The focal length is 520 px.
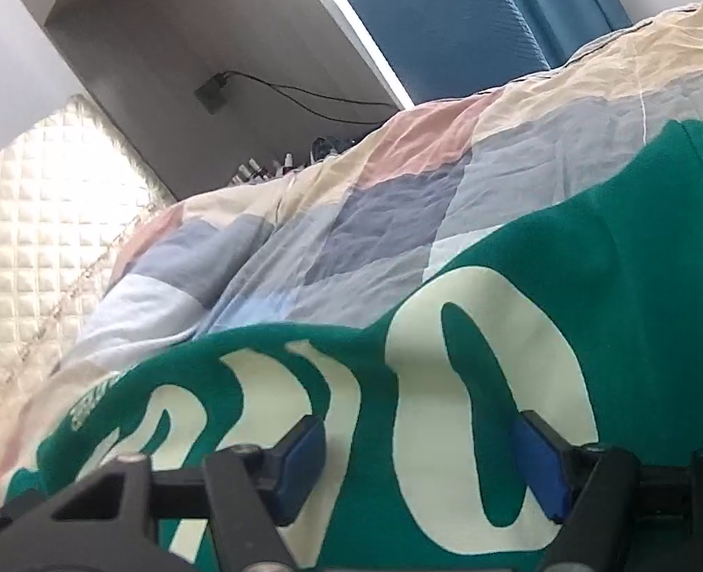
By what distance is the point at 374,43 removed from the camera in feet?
4.312

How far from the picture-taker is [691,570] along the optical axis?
46mm

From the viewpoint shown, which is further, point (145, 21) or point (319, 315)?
point (145, 21)

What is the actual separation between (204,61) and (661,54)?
136.2cm

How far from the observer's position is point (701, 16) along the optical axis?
418 mm

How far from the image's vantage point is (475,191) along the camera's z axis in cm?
47.8

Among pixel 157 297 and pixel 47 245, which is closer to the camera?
pixel 157 297

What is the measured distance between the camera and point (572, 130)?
436 millimetres

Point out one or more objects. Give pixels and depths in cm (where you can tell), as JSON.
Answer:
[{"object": "cream lettering", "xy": [482, 418]}, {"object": "patchwork bedspread", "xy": [357, 223], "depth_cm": 61.5}]

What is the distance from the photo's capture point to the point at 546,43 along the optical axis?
1697 millimetres

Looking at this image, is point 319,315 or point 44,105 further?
point 44,105

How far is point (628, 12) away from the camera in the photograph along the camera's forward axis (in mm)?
1639

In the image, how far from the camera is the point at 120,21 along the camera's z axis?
1.259 m

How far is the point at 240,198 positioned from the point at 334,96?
2.207 ft

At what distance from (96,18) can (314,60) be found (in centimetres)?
66.2

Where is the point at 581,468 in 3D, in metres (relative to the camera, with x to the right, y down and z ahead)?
(0.047, 0.037, 0.094)

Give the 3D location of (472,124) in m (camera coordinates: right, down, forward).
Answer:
(0.147, -0.204, 0.612)

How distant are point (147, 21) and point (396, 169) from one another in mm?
1153
